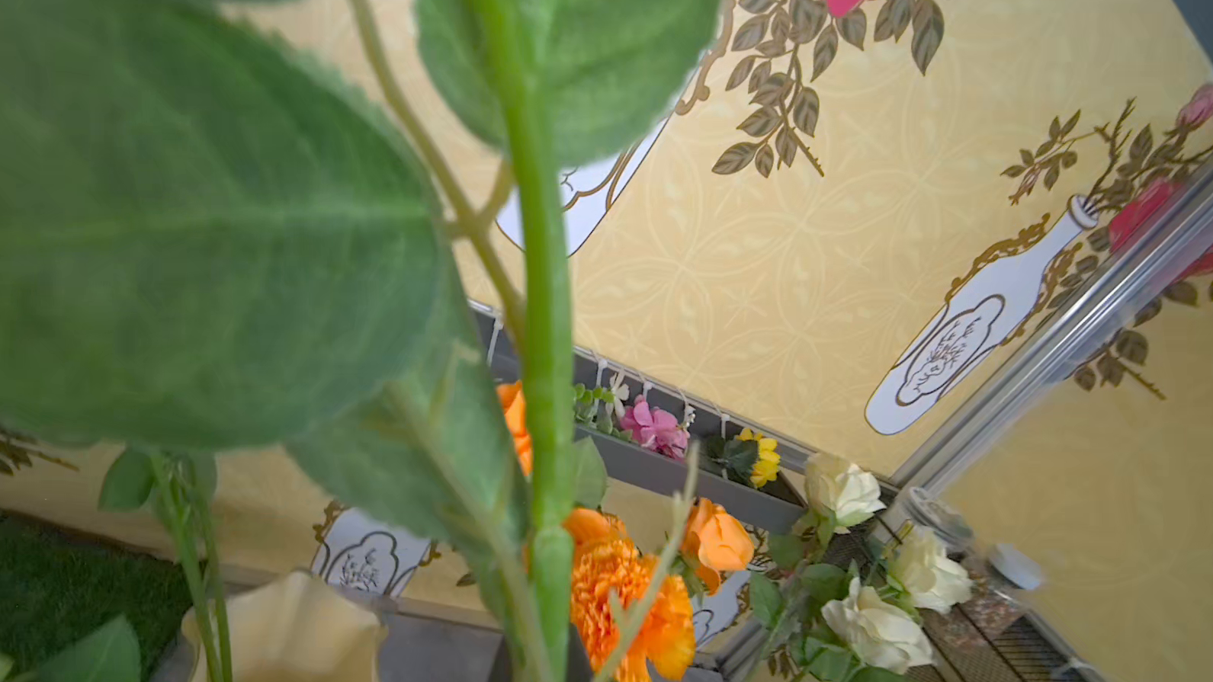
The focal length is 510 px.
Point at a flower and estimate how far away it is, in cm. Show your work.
Position in the image: (871, 625)
Endpoints: (856, 654), (902, 610)
Span in pixels = √((902 − 856)² + (654 − 610)²) = 64 px
Actual span ≈ 5.2 cm
Depth = focal length × actual span ÷ span in pixels = 510 × 5.2 ÷ 64 = 41.4 cm
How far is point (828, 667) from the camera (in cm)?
47.0
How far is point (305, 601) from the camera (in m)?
0.395
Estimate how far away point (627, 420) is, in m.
0.485
